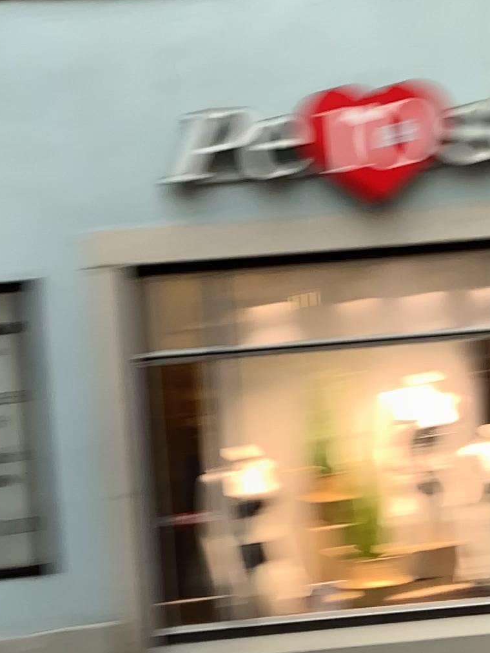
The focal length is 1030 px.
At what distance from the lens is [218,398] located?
4.91m

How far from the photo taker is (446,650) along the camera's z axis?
191 inches

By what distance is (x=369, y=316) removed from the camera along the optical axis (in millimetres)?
4928

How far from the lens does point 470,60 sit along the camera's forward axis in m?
4.82

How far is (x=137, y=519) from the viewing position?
4654 mm

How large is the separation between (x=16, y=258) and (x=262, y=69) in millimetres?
1400

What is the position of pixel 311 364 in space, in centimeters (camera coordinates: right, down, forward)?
(31, 18, 495)

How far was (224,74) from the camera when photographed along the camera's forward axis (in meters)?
4.71

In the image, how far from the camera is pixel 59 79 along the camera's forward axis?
4628 mm

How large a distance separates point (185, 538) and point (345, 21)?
246cm

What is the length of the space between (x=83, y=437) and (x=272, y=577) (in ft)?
3.73

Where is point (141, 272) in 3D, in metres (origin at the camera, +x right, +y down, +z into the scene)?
(-0.47, -0.24, 4.71)

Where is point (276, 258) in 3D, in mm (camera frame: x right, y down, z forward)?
(147, -314, 4824)

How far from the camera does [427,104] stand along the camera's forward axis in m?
4.74

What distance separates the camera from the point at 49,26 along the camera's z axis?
15.2ft
